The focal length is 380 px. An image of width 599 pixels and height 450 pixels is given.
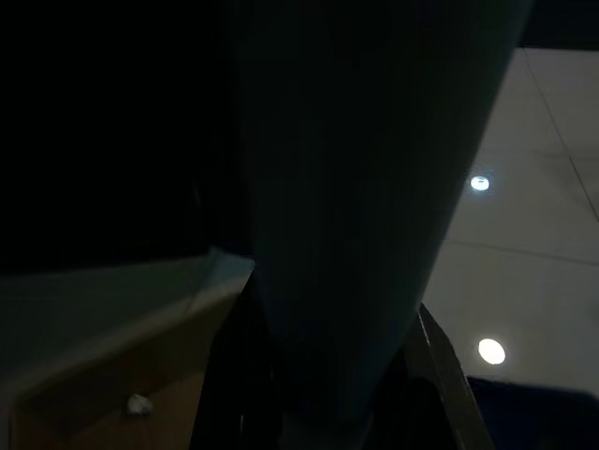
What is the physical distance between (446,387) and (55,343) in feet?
3.294

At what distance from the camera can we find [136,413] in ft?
2.373

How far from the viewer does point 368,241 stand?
1.98 inches

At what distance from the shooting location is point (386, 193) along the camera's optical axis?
0.045 meters

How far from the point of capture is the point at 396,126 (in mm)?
39

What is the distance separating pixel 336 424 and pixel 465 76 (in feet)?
0.219

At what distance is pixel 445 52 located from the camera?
0.035 m

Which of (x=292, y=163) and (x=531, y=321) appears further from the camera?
(x=531, y=321)

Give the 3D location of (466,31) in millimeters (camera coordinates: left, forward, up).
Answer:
(-15, 34, 17)

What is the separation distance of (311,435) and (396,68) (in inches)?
2.79

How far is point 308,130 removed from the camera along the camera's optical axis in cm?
4.2

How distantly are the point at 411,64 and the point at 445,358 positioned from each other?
54 millimetres

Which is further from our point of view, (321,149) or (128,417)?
(128,417)

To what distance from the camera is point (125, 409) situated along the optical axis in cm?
74.1

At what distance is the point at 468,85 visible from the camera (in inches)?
1.47

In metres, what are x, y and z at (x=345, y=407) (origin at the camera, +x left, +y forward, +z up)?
(-0.009, 0.071, -0.034)

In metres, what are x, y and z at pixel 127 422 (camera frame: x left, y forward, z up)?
(0.332, 0.728, -0.382)

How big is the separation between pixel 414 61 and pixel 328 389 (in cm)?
5.5

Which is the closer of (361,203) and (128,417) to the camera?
(361,203)

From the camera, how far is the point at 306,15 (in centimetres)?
3.5

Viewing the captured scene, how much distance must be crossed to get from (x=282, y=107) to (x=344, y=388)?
0.050 m
